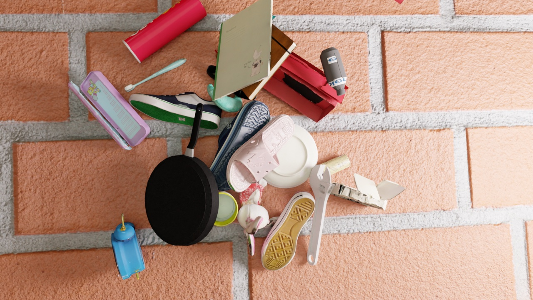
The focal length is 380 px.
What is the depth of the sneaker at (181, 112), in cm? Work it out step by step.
Opposite edges: (128, 98), (221, 114)
True span across the line of sight ≈ 24.4 cm
Span in the image = √((221 - 128)² + (114 - 98)²) = 94 px
Depth = focal length · true span / span in the image = 380 · 24.4 / 94 = 98.6 cm
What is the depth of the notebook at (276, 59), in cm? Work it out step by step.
Opposite edges: (283, 32), (245, 99)
True span across the line of sight ≈ 18.9 cm
Span in the image = √((283 - 245)² + (99 - 32)²) = 77 px
Depth = focal length · true span / span in the image = 380 · 18.9 / 77 = 93.3 cm
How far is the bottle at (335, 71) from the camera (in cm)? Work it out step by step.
Opposite edges: (327, 48), (342, 95)
True span across the line of sight ≈ 11.4 cm
Span in the image = √((342 - 327)² + (95 - 48)²) = 49 px
Depth = focal length · true span / span in the image = 380 · 11.4 / 49 = 88.4 cm
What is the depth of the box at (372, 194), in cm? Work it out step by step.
Opposite edges: (330, 193), (405, 188)
True span across the line of sight ≈ 19.1 cm
Span in the image = √((405 - 330)² + (193 - 188)²) = 75 px
Depth = focal length · true span / span in the image = 380 · 19.1 / 75 = 96.8 cm
